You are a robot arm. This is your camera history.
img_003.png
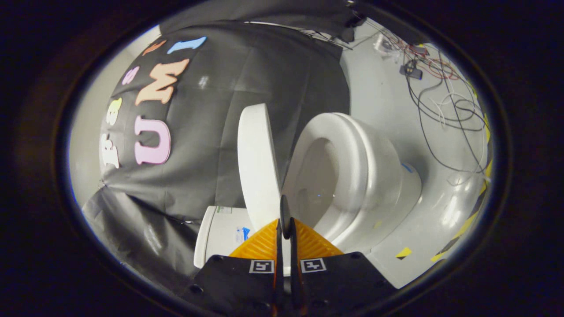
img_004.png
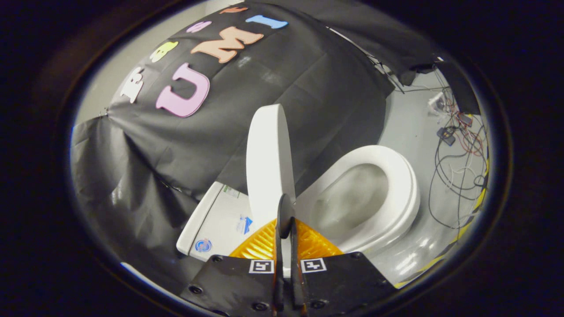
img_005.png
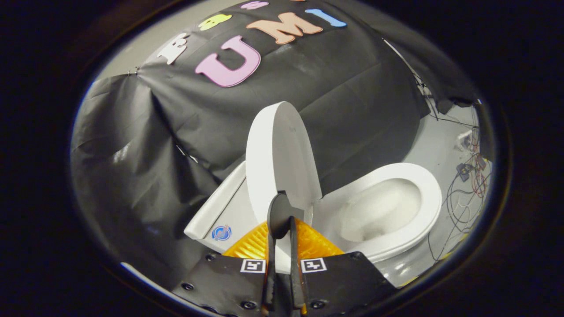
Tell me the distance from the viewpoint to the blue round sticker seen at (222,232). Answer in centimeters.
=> ~26.3 cm
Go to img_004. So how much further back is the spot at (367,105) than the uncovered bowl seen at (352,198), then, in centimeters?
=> ~27.0 cm
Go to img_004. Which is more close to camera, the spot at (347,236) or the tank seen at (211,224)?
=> The spot at (347,236)
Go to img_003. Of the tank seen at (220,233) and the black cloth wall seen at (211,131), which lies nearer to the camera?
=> The tank
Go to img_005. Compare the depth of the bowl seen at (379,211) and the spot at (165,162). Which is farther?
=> The spot at (165,162)
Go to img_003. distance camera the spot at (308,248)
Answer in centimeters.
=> ~9.2 cm
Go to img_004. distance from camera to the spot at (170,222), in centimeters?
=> ~44.0 cm
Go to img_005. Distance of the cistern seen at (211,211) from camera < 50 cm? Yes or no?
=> Yes
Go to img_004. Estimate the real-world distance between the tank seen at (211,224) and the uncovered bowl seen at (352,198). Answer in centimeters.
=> ~43.2 cm
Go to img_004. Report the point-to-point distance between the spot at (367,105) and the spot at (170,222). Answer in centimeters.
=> ~125.5 cm
